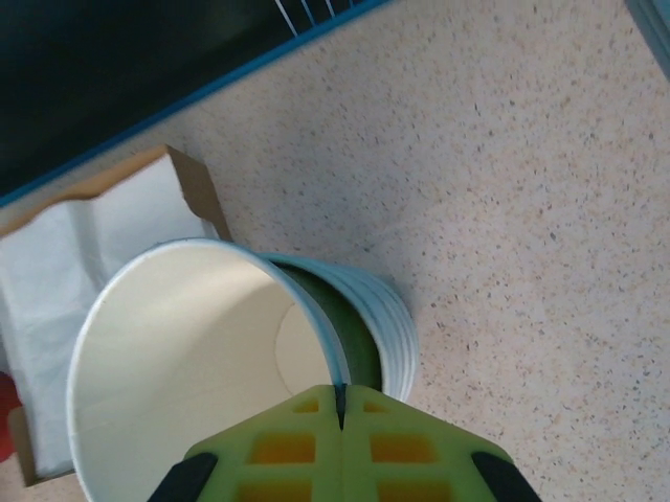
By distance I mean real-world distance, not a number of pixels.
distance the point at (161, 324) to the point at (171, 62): 29.2 centimeters.
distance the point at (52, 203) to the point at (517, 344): 38.3 centimeters.
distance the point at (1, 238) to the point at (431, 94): 38.5 centimeters.
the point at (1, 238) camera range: 35.2 centimeters.
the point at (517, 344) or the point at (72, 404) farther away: The point at (517, 344).
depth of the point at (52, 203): 33.6 centimeters.
